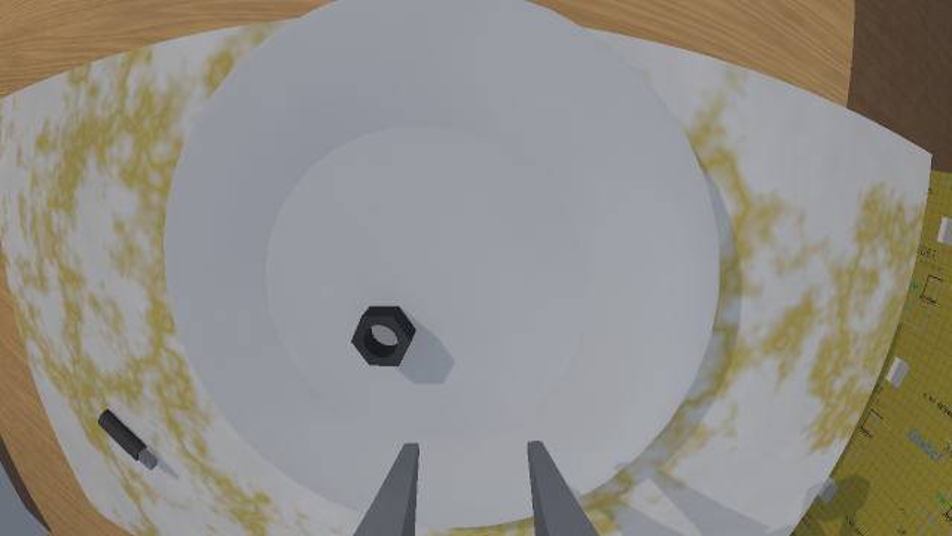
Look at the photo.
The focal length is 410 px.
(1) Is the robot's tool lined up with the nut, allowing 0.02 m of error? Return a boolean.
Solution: false
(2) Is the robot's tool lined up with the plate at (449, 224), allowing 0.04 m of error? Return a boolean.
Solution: false
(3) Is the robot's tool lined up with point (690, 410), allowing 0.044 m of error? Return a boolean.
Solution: false
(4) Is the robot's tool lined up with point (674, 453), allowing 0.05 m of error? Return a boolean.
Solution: false
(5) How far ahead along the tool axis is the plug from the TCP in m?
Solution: 0.037 m in the pointing direction.
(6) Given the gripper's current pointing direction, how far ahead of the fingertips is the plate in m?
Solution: That'd be 0.051 m.
